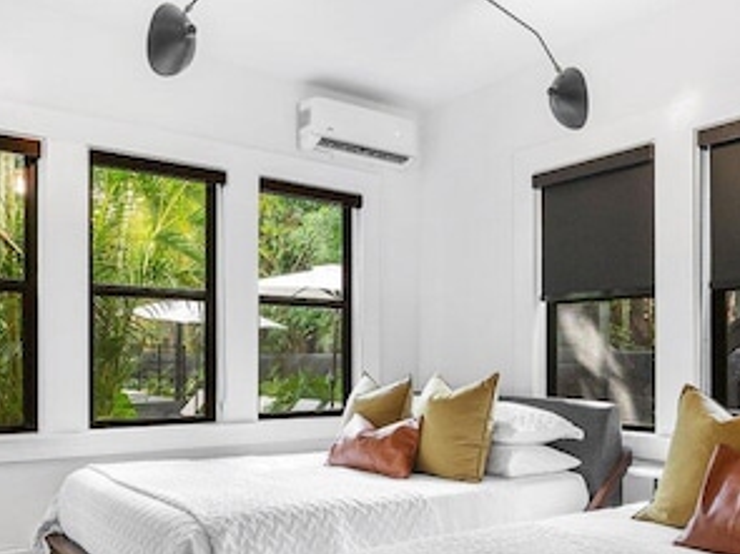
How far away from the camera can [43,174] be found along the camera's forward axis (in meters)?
3.72

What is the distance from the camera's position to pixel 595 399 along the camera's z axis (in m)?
4.04

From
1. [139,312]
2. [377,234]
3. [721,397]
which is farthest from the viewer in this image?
[377,234]

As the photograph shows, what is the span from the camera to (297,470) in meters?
3.39

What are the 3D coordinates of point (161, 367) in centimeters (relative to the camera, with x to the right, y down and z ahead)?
(-113, 50, 412)

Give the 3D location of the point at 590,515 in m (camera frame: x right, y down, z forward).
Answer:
(0.75, 0.82, 2.58)

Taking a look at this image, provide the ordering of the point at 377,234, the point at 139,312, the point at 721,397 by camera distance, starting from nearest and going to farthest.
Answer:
the point at 721,397, the point at 139,312, the point at 377,234

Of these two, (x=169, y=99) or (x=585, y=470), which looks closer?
(x=585, y=470)

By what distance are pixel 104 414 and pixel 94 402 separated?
9 centimetres

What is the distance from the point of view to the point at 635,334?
152 inches

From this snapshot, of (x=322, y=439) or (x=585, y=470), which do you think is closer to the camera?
(x=585, y=470)

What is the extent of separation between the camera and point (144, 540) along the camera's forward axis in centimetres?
255

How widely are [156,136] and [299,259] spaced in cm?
113

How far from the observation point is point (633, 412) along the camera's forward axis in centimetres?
384

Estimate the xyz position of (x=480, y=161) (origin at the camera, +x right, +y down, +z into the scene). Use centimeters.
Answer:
(65, -67, 469)

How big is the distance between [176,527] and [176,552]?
0.32 feet

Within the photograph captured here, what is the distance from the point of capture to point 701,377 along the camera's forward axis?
3.43 m

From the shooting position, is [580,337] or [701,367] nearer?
[701,367]

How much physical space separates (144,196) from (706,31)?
112 inches

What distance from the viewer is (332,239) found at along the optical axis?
16.0 ft

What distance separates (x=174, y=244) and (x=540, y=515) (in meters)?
2.38

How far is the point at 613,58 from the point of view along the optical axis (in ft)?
13.0

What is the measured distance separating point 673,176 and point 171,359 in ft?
8.85
